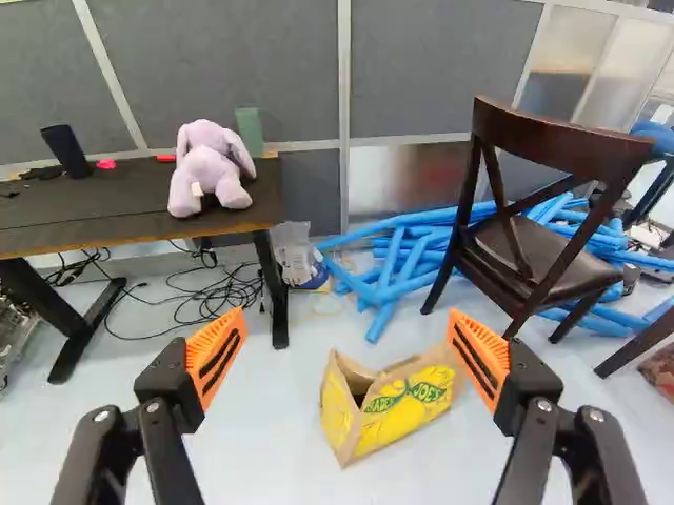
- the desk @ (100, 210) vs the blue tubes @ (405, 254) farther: The blue tubes.
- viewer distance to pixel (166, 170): 93.1 cm.
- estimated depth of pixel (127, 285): 135.5 cm.
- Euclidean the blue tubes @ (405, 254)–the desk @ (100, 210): 122.0 cm.
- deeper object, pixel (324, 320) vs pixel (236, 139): Pixel (324, 320).
